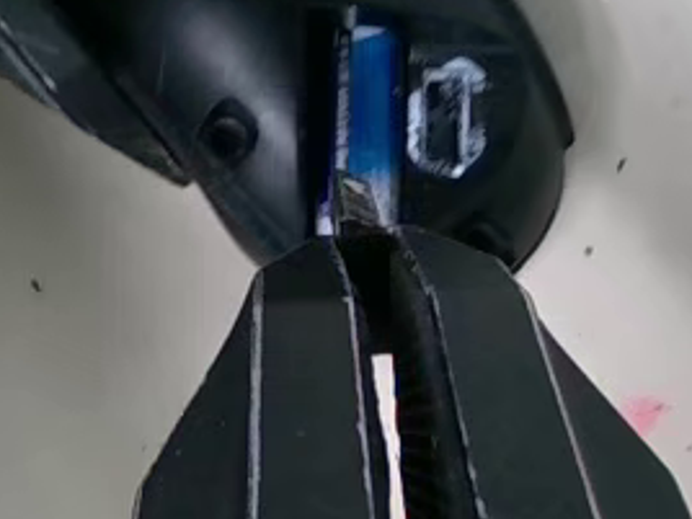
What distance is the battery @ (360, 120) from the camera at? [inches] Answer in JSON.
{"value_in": 5.8}
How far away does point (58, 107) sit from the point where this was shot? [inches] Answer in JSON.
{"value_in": 6.2}
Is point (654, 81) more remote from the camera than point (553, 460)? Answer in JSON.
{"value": true}
